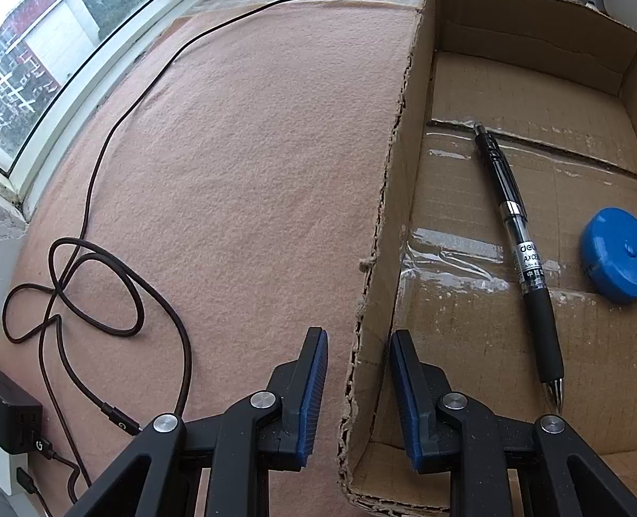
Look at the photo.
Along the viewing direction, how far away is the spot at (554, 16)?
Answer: 12.6 cm, roughly.
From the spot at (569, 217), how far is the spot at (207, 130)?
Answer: The distance is about 22.8 cm.
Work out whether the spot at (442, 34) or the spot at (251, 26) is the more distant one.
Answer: The more distant is the spot at (251, 26).
